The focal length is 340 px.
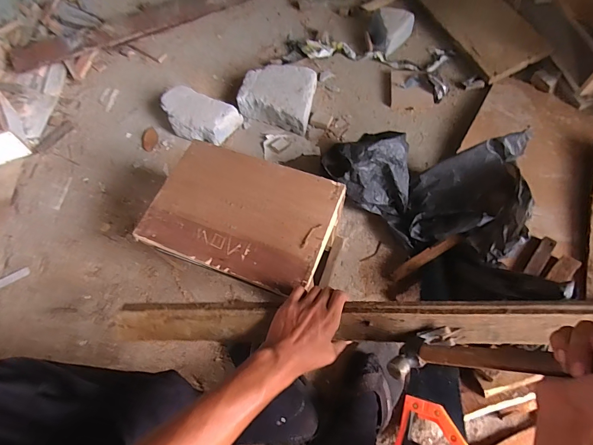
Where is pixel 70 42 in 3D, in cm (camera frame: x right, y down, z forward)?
(-71.7, -57.3, 108.8)

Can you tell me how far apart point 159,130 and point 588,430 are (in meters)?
1.029

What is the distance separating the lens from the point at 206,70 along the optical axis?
3.537 feet

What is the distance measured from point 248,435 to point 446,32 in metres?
1.167

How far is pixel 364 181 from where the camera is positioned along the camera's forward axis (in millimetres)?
719

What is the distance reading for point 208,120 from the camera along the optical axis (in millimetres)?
900

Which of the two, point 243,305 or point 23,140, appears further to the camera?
point 23,140

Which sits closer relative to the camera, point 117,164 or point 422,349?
point 422,349

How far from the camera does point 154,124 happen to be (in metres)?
0.980

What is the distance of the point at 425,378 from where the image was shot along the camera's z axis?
651 millimetres

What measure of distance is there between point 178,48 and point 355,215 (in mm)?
817

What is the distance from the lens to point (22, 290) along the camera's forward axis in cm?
79.2

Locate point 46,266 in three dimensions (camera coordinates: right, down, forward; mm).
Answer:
(-598, 105, 820)

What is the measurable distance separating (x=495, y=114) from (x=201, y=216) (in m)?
0.792

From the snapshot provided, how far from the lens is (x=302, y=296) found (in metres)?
0.474

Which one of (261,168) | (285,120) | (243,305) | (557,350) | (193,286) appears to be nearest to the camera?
(557,350)

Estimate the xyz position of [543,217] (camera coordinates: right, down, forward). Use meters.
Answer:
(0.571, -0.010, 0.790)

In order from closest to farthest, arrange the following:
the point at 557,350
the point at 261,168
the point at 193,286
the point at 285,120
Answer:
the point at 557,350 < the point at 261,168 < the point at 193,286 < the point at 285,120

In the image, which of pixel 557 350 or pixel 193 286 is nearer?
pixel 557 350

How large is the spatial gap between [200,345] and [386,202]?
0.510 meters

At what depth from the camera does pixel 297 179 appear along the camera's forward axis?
2.039 feet

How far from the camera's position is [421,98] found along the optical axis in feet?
3.116

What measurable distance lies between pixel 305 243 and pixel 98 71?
988mm
